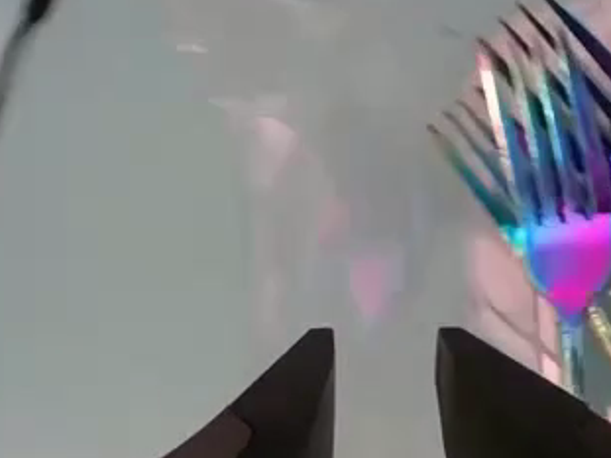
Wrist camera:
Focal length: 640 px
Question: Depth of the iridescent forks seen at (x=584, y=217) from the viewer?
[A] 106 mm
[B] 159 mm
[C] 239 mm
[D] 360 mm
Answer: [B] 159 mm

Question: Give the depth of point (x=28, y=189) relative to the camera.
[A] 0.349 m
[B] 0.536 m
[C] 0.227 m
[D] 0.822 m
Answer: [A] 0.349 m

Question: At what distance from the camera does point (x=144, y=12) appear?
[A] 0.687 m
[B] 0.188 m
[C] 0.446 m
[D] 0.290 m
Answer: [D] 0.290 m

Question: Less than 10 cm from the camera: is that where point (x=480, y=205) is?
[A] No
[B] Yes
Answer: [A] No

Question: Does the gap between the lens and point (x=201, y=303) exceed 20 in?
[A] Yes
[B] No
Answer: [B] No

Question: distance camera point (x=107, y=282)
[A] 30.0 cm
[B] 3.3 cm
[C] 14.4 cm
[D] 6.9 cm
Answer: [A] 30.0 cm

